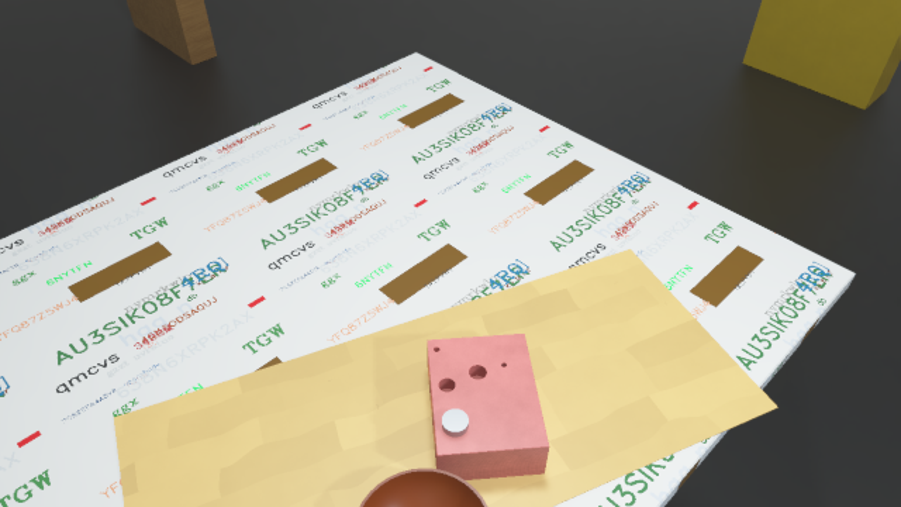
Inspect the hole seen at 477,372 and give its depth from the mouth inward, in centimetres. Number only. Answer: 1.9
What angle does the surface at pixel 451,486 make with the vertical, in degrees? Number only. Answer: 30
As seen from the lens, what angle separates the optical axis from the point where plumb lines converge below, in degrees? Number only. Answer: 47
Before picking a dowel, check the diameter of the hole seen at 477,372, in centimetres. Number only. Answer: 2.0
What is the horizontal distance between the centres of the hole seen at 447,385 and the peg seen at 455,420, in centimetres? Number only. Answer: 5.1
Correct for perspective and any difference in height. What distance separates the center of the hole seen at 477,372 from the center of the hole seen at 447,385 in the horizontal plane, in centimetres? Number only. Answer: 3.7
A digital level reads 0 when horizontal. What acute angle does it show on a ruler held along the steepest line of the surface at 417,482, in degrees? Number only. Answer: 59
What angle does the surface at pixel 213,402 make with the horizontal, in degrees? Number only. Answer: 0
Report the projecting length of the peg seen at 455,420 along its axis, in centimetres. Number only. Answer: 1.0
